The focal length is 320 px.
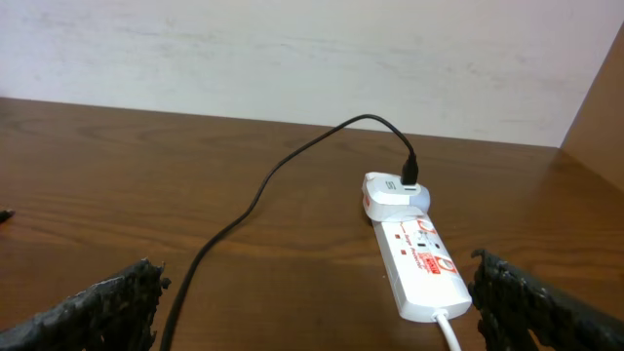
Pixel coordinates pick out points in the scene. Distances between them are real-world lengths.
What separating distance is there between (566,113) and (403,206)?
1.710ft

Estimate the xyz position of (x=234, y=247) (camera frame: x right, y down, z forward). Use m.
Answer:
(-0.077, 0.076, 0.327)

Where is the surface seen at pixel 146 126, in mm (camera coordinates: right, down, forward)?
(-285, -84, 553)

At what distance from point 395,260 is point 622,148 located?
51.2cm

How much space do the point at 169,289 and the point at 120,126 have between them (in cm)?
38.2

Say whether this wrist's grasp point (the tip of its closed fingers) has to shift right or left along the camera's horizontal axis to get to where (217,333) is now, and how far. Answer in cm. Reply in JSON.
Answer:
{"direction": "left", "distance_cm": 7.1}

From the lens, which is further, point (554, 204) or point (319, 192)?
point (554, 204)

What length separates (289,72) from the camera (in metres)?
0.575

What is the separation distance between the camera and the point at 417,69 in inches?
22.71

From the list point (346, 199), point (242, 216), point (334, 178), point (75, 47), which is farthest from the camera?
point (75, 47)

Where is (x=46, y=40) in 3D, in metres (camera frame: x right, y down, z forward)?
(-0.449, -0.229, 0.537)

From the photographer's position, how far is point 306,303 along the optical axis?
277 millimetres

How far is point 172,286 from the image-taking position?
0.280 metres

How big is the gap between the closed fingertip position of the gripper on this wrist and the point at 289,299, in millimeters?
200

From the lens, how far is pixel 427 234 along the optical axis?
1.110ft

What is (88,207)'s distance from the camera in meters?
0.360

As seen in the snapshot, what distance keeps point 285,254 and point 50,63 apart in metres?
0.567

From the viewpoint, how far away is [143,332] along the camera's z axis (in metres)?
0.085

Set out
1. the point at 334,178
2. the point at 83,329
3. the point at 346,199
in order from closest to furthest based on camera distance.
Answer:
1. the point at 83,329
2. the point at 346,199
3. the point at 334,178

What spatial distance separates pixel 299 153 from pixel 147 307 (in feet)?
1.422

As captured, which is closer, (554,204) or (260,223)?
(260,223)

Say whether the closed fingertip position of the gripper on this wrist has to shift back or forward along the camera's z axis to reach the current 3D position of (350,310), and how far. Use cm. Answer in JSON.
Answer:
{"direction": "forward", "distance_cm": 17.9}

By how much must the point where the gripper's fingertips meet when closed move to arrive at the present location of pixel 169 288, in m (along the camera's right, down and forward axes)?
(-0.123, 0.066, 0.183)

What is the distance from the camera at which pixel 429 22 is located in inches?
21.13

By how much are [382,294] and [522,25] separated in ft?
1.760

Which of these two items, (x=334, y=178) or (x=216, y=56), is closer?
(x=334, y=178)

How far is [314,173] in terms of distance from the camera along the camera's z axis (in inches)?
18.31
